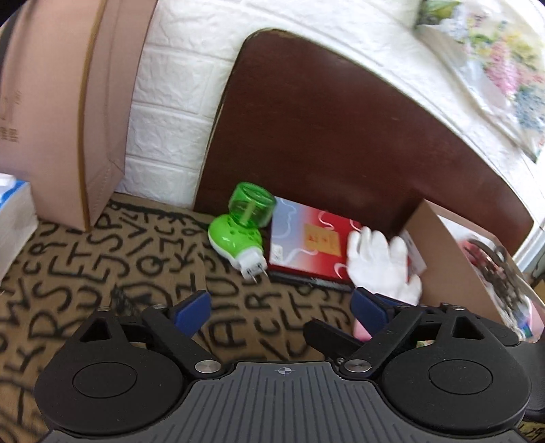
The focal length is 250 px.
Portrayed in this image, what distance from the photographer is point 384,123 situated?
0.954ft

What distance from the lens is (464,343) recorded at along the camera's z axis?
0.060 metres

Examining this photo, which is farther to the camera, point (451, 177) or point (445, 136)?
point (451, 177)

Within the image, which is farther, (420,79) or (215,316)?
(420,79)

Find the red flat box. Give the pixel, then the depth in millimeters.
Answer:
(310, 245), 302 millimeters

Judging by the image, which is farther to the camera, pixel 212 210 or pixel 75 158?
pixel 212 210

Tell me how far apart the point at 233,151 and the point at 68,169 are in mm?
192

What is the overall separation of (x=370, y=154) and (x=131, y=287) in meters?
0.319

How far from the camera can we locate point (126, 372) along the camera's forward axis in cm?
5.1

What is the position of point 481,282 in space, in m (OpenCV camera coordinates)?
(0.230, 0.059, 0.225)

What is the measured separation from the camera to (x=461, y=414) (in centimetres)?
3.5

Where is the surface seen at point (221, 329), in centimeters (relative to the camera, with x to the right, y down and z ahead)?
(-5.2, 8.3, 20.2)

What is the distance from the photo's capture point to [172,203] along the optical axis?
33.7 cm

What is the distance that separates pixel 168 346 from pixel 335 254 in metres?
0.261

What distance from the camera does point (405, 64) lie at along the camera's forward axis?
0.256m

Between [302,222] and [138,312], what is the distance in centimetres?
21.5

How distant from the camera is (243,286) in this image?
249 mm

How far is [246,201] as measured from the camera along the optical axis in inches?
9.74
